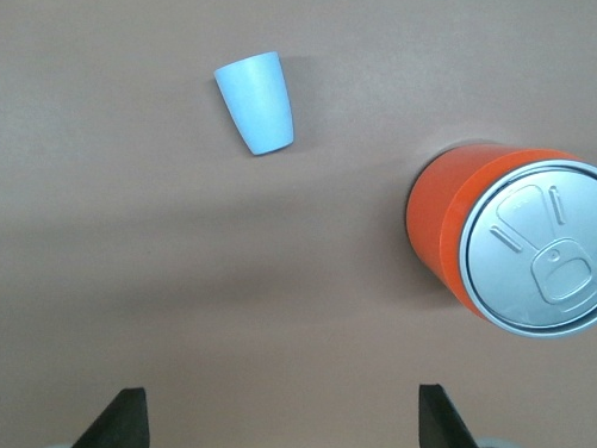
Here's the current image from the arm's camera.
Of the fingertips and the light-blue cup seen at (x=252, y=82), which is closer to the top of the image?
The light-blue cup seen at (x=252, y=82) is nearer the top of the image than the fingertips.
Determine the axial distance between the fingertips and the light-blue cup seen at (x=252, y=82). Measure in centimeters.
About 37.6cm along the axis.
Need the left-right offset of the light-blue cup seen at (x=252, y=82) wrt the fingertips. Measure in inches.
2.2in left or so.
